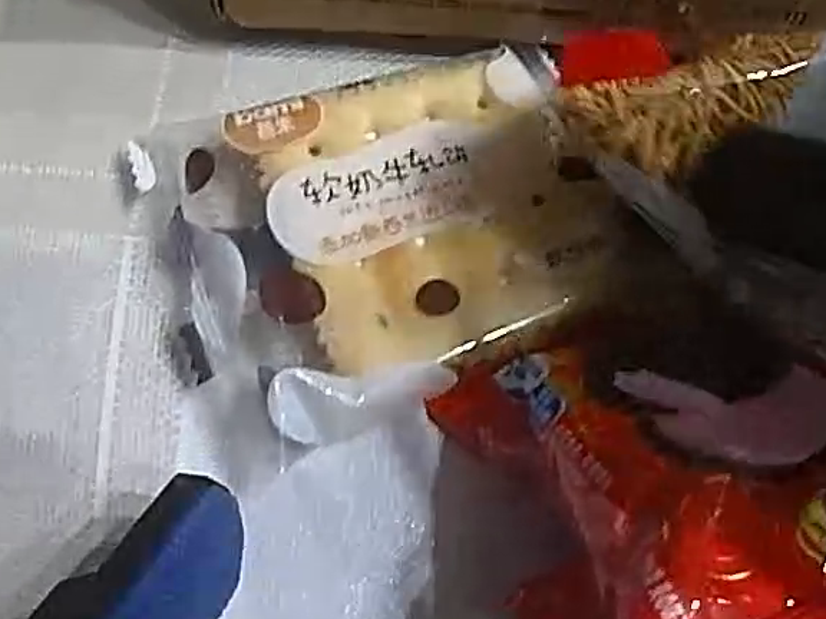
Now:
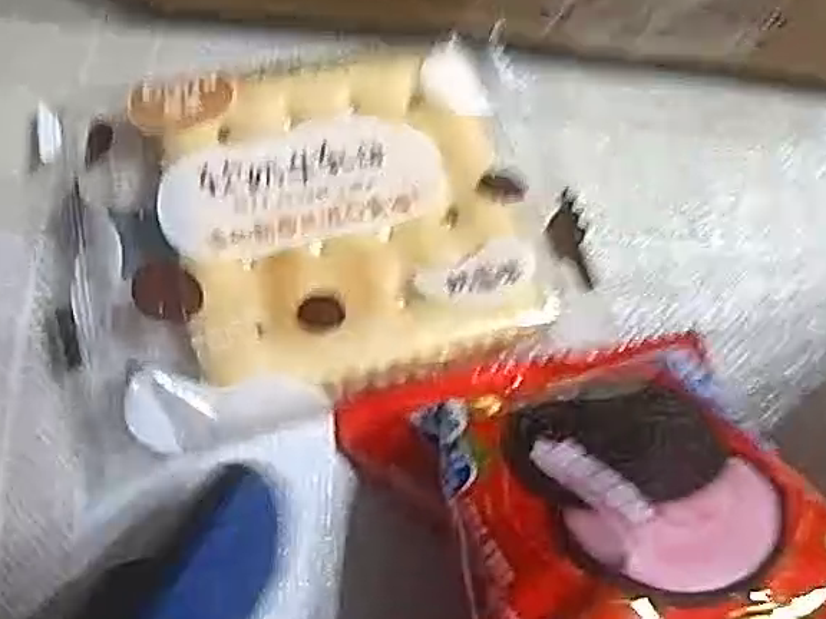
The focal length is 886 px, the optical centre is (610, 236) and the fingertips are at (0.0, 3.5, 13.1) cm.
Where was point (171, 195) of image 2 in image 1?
[279, 209]
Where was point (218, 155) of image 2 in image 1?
[316, 169]
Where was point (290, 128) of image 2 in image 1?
[376, 138]
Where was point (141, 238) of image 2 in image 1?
[258, 251]
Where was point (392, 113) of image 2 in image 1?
[465, 117]
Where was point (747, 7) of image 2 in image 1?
[773, 1]
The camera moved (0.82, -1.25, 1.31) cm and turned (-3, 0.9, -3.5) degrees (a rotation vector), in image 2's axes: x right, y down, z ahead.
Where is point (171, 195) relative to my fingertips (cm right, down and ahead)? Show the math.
Same point in image 1: (279, 209)
Lens distortion: too large to triangulate
Depth by eye ≈ 12.3 cm
Right of the camera ≈ -6.7 cm
Down from the camera ≈ -0.6 cm
Offset = (right, down, depth) − fingertips = (-6.7, -0.6, 12.3) − (0.0, 3.5, 13.1) = (-6.7, -4.1, -0.8) cm
Between the fingers? no
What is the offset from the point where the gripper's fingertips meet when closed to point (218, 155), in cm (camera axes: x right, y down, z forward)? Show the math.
Same point in image 1: (316, 169)
Lens distortion: too large to triangulate
Depth by eye ≈ 12.9 cm
Right of the camera ≈ -6.1 cm
Down from the camera ≈ -1.3 cm
Offset = (right, down, depth) − fingertips = (-6.1, -1.3, 12.9) − (0.0, 3.5, 13.1) = (-6.1, -4.8, -0.2) cm
Between the fingers? no
